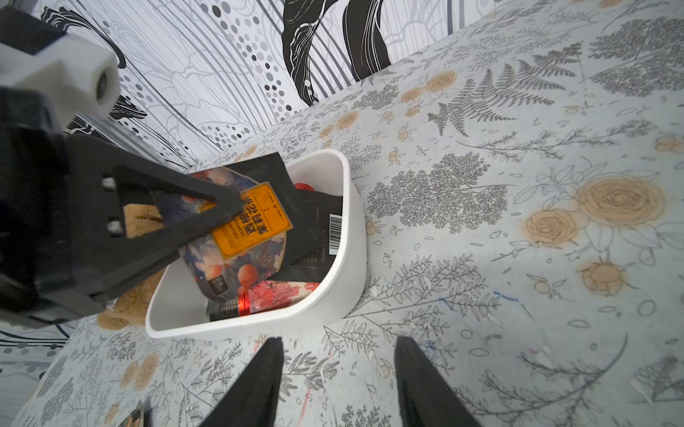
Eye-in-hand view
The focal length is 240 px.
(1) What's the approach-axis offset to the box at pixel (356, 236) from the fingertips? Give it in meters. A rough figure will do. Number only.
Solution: 0.10
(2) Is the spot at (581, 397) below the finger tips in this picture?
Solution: yes
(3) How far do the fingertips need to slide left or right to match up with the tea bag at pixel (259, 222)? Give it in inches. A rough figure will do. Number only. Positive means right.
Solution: -2
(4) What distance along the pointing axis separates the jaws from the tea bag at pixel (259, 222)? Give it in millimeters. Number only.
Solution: 86
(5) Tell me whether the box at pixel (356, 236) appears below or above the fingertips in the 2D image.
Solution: above
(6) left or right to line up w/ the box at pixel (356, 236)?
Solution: right
